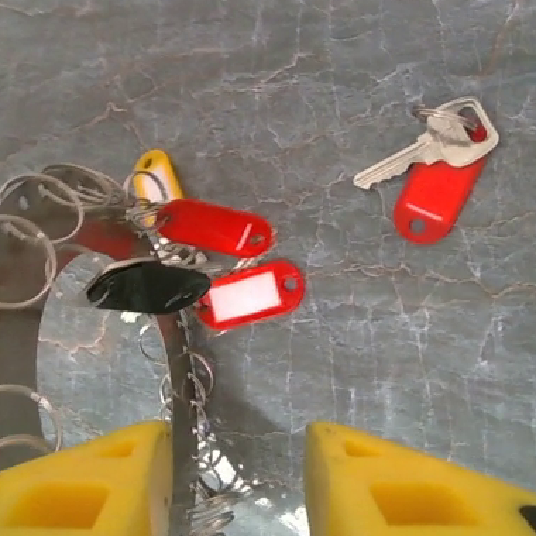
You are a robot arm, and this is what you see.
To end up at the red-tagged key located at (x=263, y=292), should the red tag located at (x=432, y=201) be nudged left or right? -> left
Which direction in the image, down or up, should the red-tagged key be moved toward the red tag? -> up
